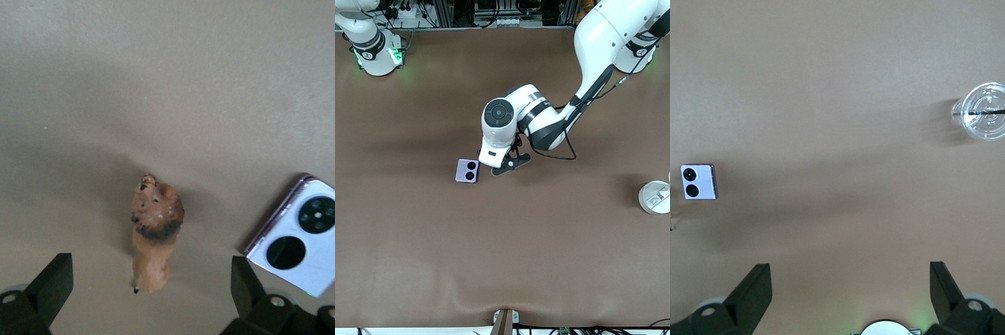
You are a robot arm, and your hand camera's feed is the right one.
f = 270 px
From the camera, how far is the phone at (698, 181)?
63.3 centimetres
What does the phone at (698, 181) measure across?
8.1 centimetres
